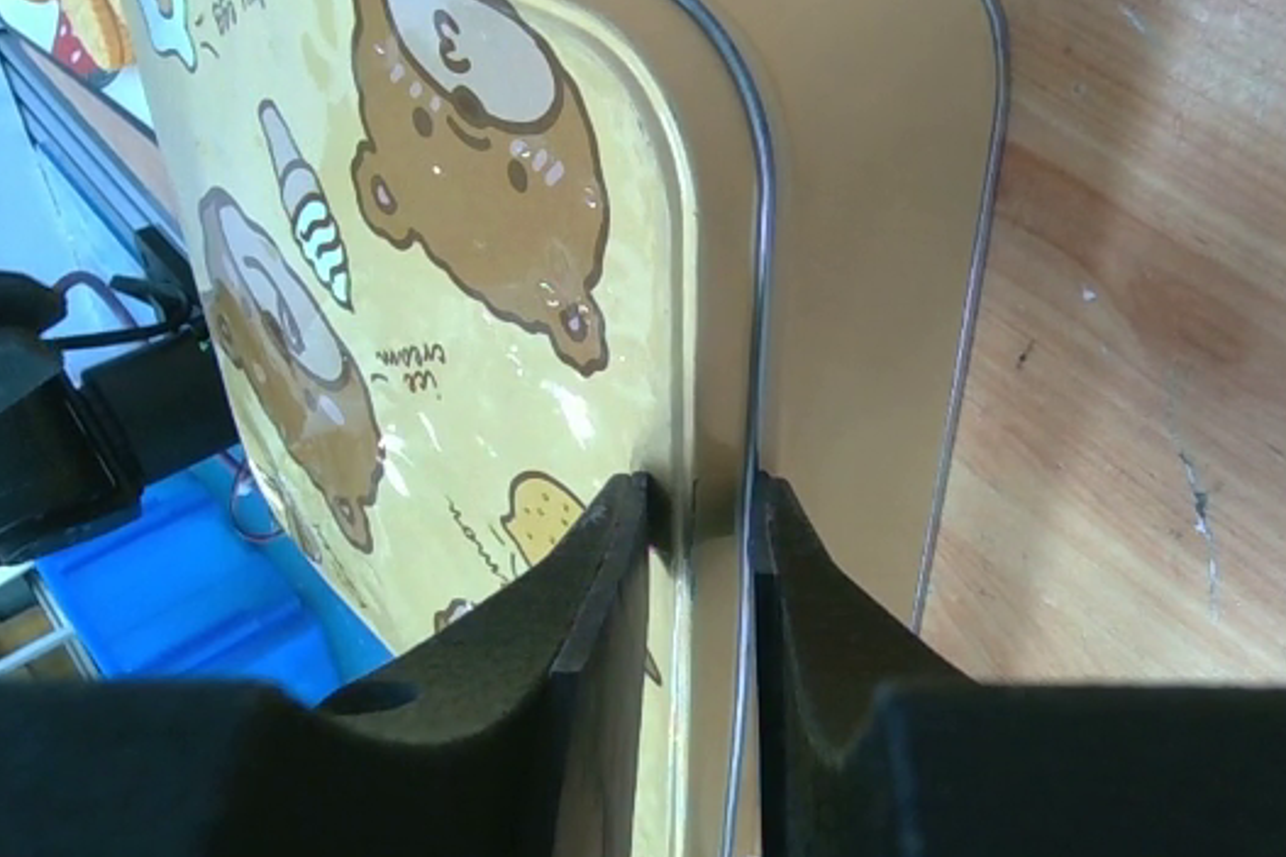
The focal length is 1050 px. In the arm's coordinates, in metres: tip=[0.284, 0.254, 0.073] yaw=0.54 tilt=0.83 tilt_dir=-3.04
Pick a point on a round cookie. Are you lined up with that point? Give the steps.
Round cookie: at (84, 6)
Spot straight below the gripper: (704, 498)
Offset right in the picture ≈ -0.407 m
Offset up in the picture ≈ -0.002 m
Picture right, in the arm's axes = (cos(yaw), sin(yaw)) = (cos(0.54), sin(0.54)) = (0.858, 0.514)
Picture up, in the arm's axes = (-sin(yaw), cos(yaw)) = (-0.514, 0.858)
Move = offset right × picture right + offset up × picture up = -0.407 × (0.858, 0.514) + (-0.002) × (-0.514, 0.858) = (-0.348, -0.211) m
Goal = tip + move = (0.284, 0.254) + (-0.348, -0.211) = (-0.064, 0.043) m
Length of the move = √((-0.348)² + (-0.211)²) = 0.407 m
Lined up (within 0.02 m)? 0.407 ≥ 0.02, so no
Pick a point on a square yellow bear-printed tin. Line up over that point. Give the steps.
Square yellow bear-printed tin: at (579, 91)
Spot straight below the gripper: (704, 498)
Offset right in the picture ≈ -0.012 m
Offset up in the picture ≈ 0.057 m
Picture right, in the arm's axes = (cos(yaw), sin(yaw)) = (cos(0.54), sin(0.54)) = (0.858, 0.514)
Picture up, in the arm's axes = (-sin(yaw), cos(yaw)) = (-0.514, 0.858)
Move = offset right × picture right + offset up × picture up = -0.012 × (0.858, 0.514) + 0.057 × (-0.514, 0.858) = (-0.040, 0.043) m
Goal = tip + move = (0.284, 0.254) + (-0.040, 0.043) = (0.244, 0.297) m
Length of the move = √((-0.040)² + 0.043²) = 0.059 m
Lined up already (within 0.02 m)? 0.059 ≥ 0.02, so no
